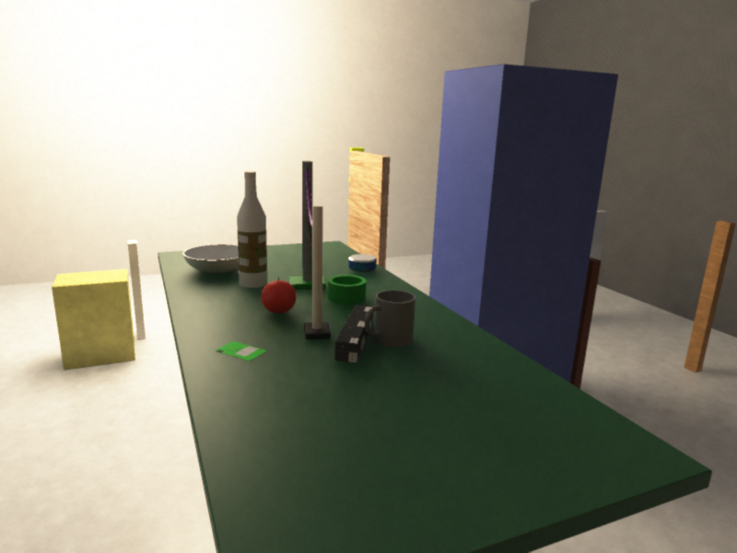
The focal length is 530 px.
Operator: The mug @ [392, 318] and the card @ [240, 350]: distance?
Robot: 0.3 m
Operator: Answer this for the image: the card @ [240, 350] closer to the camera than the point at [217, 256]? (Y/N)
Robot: Y
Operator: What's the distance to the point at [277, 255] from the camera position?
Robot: 1.7 m
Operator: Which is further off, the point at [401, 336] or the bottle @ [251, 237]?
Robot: The bottle @ [251, 237]
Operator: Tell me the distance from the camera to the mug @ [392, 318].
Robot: 1.1 m
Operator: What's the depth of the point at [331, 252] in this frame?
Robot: 1.8 m
